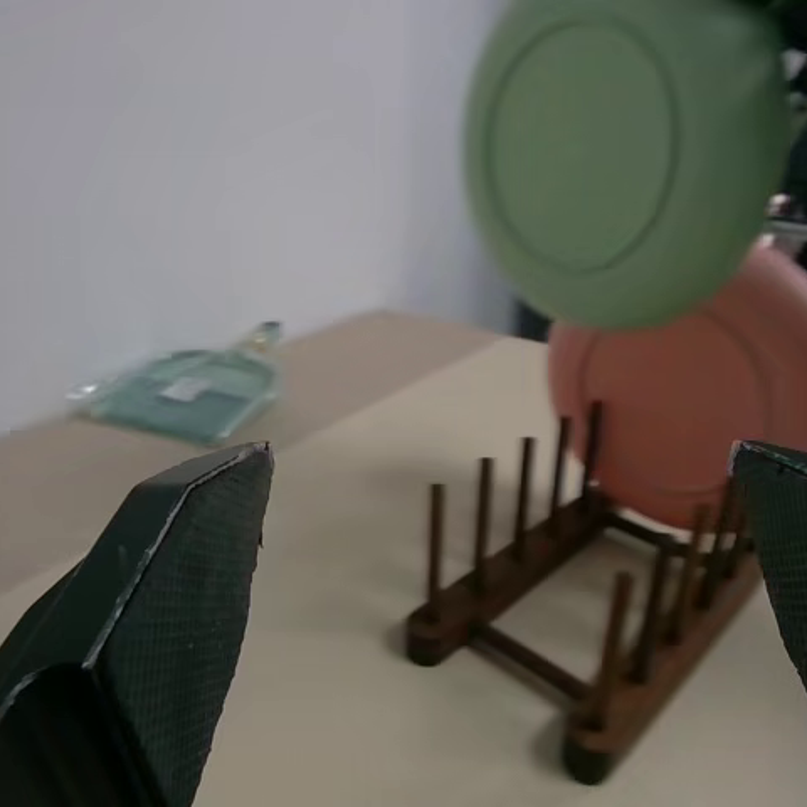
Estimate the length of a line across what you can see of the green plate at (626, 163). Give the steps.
Real size ≈ 14.2 cm
Edges: (468, 163), (784, 163)
Apparent size = 784 − 468 = 316 px
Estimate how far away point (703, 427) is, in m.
0.377
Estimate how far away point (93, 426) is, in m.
0.577
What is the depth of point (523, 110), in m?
0.295
